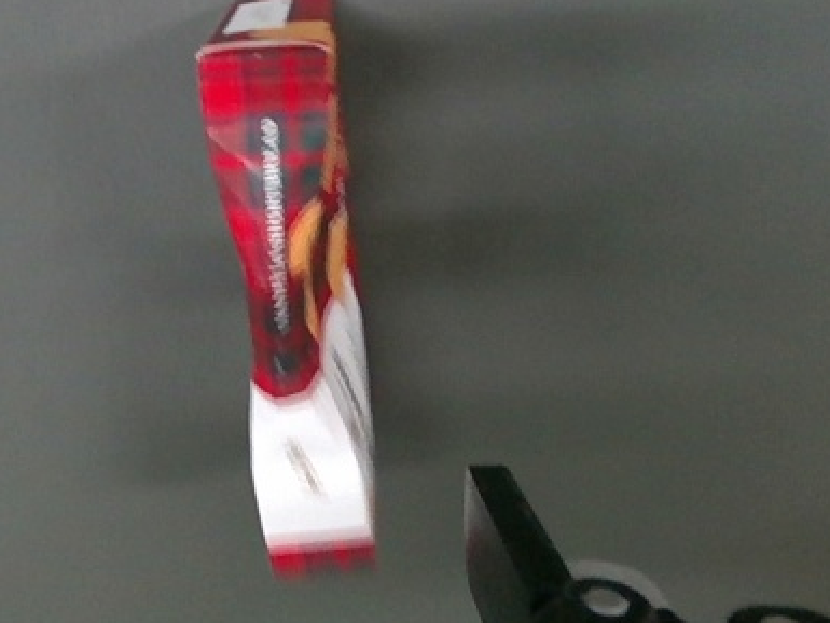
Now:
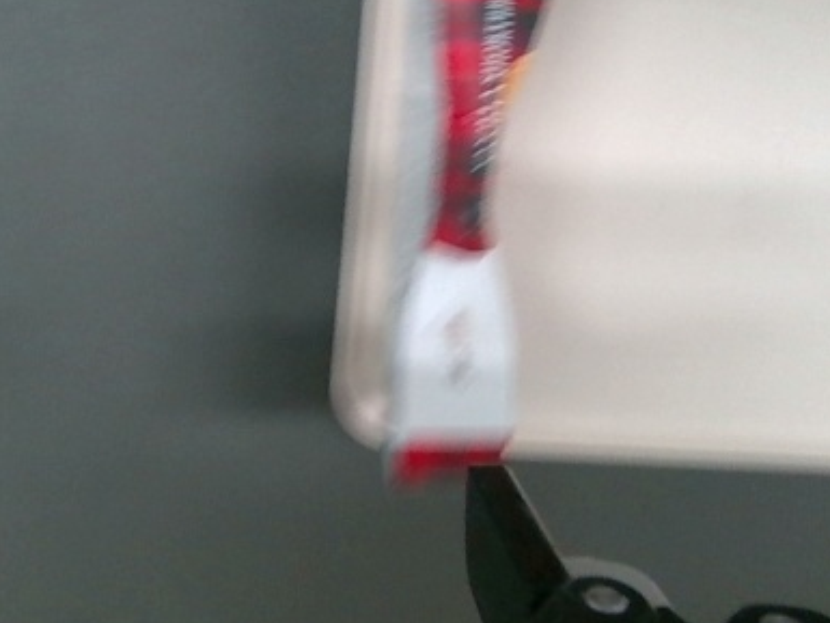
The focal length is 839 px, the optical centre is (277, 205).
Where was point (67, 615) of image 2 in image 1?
[725, 314]
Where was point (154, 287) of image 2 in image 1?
out of view
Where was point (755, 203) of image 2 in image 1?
out of view
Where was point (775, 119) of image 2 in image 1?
out of view
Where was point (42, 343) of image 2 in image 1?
out of view
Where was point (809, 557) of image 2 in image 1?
out of view
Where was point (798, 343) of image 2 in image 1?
out of view
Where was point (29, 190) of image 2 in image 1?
out of view
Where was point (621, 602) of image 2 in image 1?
on the gripper
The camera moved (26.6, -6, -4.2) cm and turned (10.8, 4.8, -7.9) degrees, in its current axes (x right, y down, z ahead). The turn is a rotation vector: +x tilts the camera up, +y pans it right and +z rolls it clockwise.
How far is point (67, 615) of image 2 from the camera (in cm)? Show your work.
In image 1: (725, 314)
Lens distortion: small
With the camera's turn undone = (725, 314) rotated by (-10.8, -4.8, 7.9) degrees = (628, 530)
Disparity in x = 628 − 67 = 561 px
Pixels from centre = 628 − 277 = 351 px
Depth = (focal length × move right − pixels from centre × move ahead) / disparity = (839 × 26.6 − 351 × (-4.2)) / 561 = (22317.4 − (-1474.2)) / 561 = 23791.6 / 561 = 42.4 cm
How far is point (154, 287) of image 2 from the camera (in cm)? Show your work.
In image 1: out of view, so can't triangulate
Depth by eye ≈ 39.0 cm
